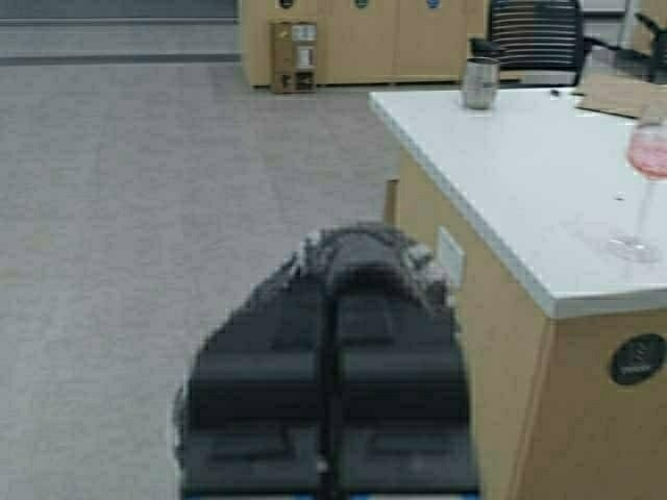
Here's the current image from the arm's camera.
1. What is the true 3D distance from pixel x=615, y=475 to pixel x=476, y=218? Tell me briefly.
Straight line: 0.469 meters.
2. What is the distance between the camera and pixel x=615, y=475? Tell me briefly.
1.047 meters.
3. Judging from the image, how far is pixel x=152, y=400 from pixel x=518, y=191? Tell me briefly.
They're about 1.195 meters apart.
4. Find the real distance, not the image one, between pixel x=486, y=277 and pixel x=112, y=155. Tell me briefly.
Just about 2.649 meters.
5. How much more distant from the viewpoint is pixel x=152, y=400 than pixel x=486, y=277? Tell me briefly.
Pixel x=152, y=400 is 0.760 meters farther back.
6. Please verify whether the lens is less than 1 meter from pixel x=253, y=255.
no
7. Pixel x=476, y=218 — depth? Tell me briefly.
Around 1.013 meters.
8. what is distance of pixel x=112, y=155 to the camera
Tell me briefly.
That's 3.239 meters.
